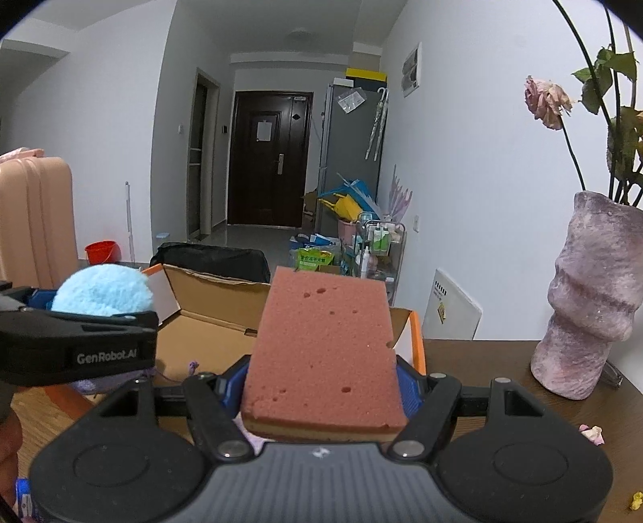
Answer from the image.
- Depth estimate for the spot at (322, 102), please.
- About 3814 millimetres from the camera.
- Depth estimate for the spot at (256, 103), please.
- About 3778 millimetres from the camera.
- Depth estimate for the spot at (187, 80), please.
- About 2271 millimetres from the camera.
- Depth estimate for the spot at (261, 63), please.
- About 3451 millimetres from the camera.
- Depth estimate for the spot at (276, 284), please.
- About 158 millimetres from the camera.
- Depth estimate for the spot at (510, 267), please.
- About 740 millimetres from the camera.
